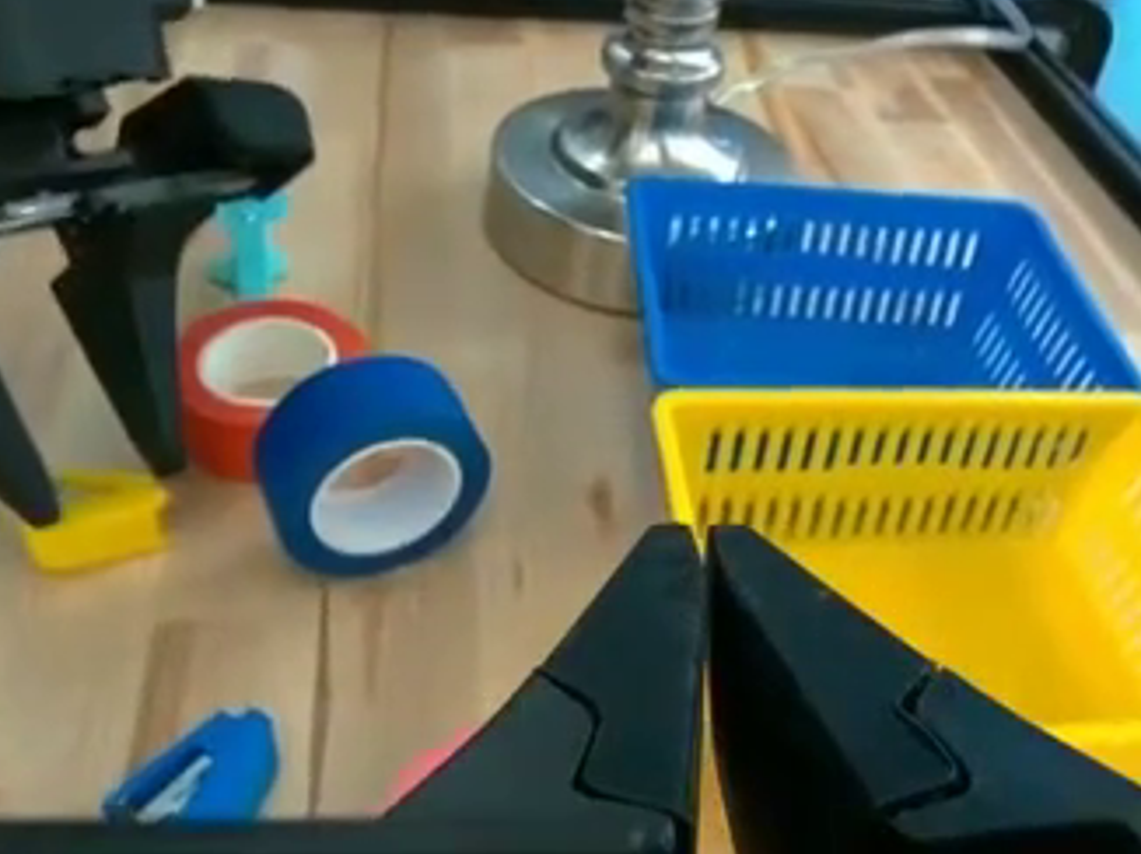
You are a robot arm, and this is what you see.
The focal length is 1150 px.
Which image half, left or right, should the arm drop a lid in so it is on the other side from the yellow tray at 999,516?

left

Which side edge of the image, right or left, would the red roll at 260,344 reach first if pushed sideways along the shortest route out?

left

Suppose a camera move to centre the blue tape roll at 369,418 is too large. Which side of centre will the blue tape roll at 369,418 end up on, left or right?

right

